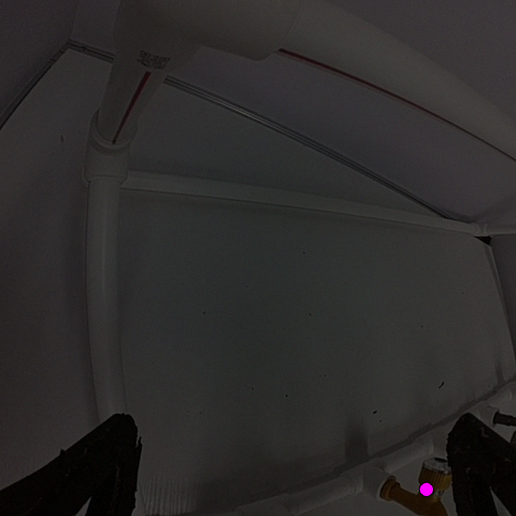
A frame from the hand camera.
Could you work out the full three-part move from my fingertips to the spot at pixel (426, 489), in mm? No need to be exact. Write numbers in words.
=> Right by one hundred forty-one millimetres / down by two hundred eighty-eight millimetres / forward by one hundred twenty-one millimetres
